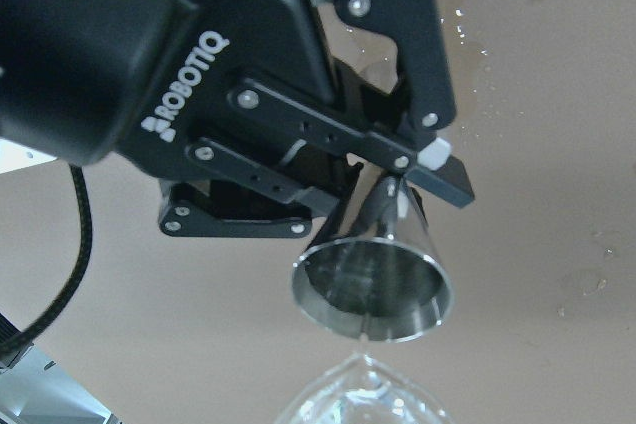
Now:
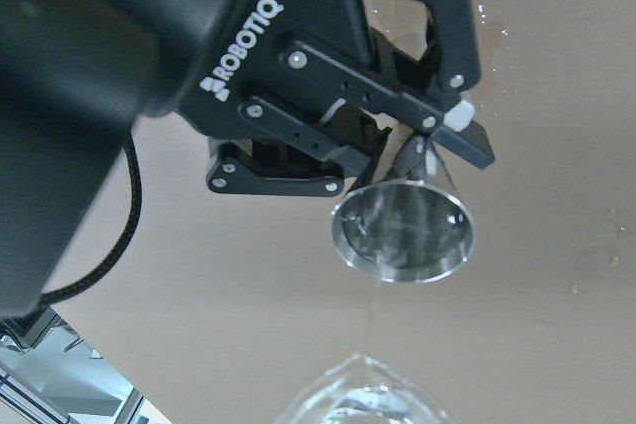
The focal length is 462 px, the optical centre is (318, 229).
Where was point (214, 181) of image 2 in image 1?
[167, 224]
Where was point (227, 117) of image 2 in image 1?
[176, 158]
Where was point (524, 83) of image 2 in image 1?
[506, 105]
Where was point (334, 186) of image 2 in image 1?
[301, 227]
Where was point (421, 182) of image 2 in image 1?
[390, 238]
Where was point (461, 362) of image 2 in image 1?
[447, 385]
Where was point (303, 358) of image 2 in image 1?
[285, 382]
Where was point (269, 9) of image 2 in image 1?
[213, 44]
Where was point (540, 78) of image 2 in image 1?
[522, 100]
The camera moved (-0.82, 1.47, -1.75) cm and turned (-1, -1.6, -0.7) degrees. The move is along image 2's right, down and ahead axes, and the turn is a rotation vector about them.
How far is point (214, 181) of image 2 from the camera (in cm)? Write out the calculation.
Same point in image 1: (167, 224)
Lens distortion: small
Corrected for the turn = (167, 224) rotated by (1, 1.6, 0.7) degrees = (181, 214)
Disparity in x = 181 - 214 = -33 px
Pixels from centre = 181 - 318 = -137 px
Depth = (focal length · move right - pixels from centre · move ahead) / disparity = (462 · (-0.82) - (-137) · (-1.75)) / (-33) = (-378.84 - 239.75) / (-33) = -618.59 / (-33) = 18.7 cm
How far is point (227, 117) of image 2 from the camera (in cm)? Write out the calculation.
Same point in image 1: (176, 158)
Lens distortion: small
Corrected for the turn = (176, 158) rotated by (1, 1.6, 0.7) degrees = (191, 149)
Disparity in x = 191 - 227 = -36 px
Pixels from centre = 191 - 318 = -127 px
Depth = (focal length · move right - pixels from centre · move ahead) / disparity = (462 · (-0.82) - (-127) · (-1.75)) / (-36) = (-378.84 - 222.25) / (-36) = -601.09 / (-36) = 16.7 cm
